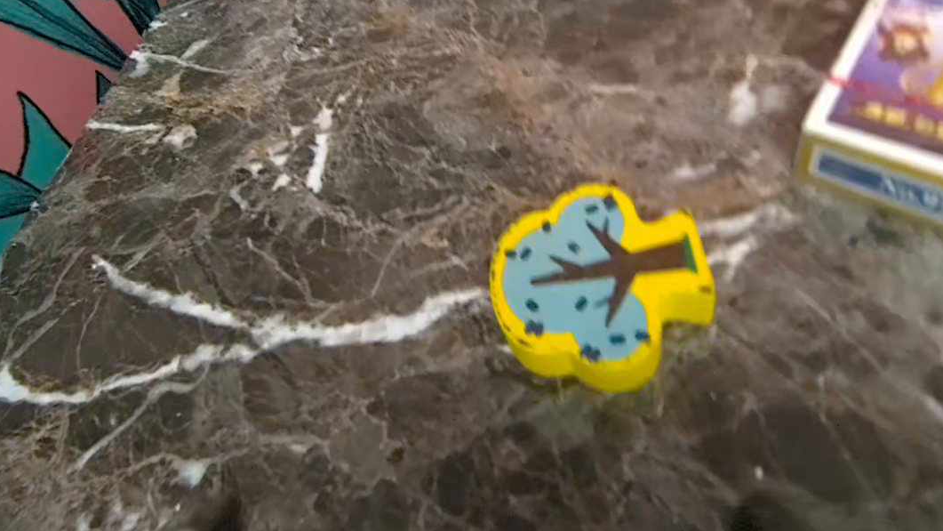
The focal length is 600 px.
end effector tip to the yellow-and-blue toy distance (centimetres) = 7
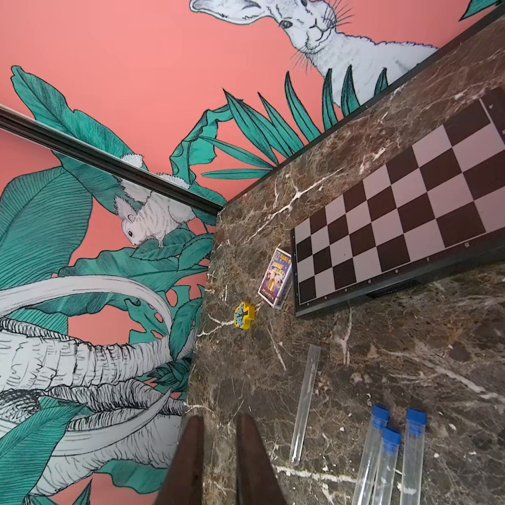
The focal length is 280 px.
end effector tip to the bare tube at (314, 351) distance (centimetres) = 34
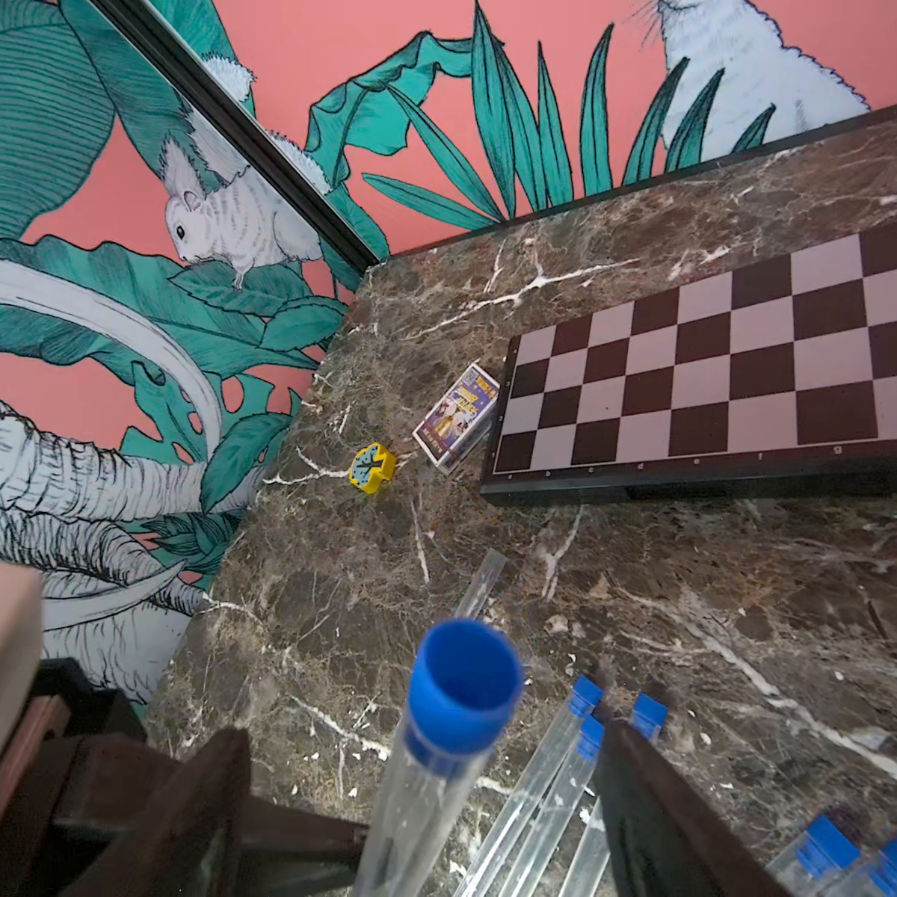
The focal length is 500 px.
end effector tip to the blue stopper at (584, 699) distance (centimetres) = 24
